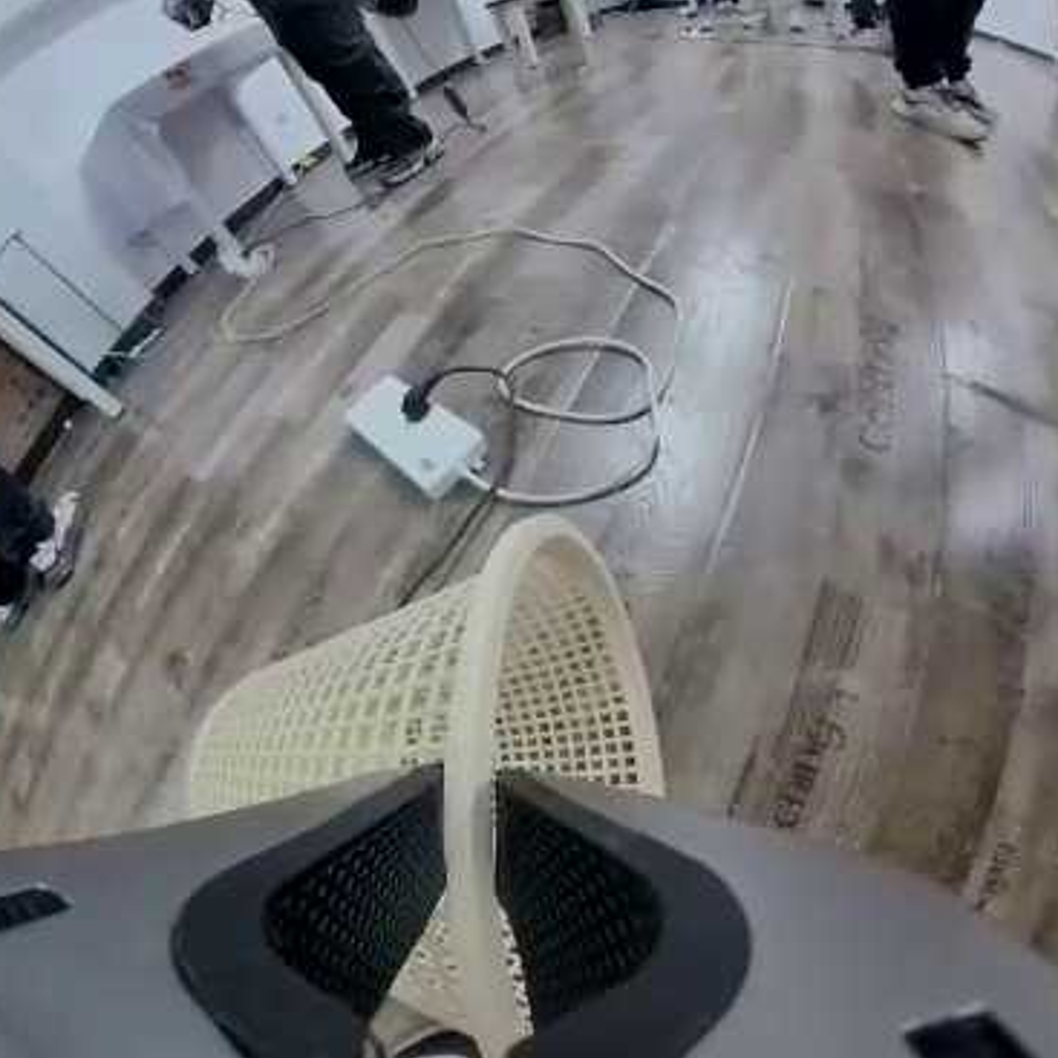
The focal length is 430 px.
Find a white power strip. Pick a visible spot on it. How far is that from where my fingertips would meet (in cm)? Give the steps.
Where the fingertips would meet: pixel (446, 759), depth ~ 10.7 cm
White power strip: pixel (419, 430), depth ~ 50.8 cm
Ahead = object depth - fingertip depth = 50.8 - 10.7 = 40.1 cm
Right of the fingertips ~ -5.7 cm
Down from the fingertips ~ -20.3 cm
Total distance = sqrt(ahead**2 + right**2 + down**2) = sqrt(40.1**2 + (-5.7)**2 + (-20.3)**2) = 45.3 cm
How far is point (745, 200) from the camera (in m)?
0.526
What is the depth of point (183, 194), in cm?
114.2
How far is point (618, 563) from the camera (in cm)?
37.8
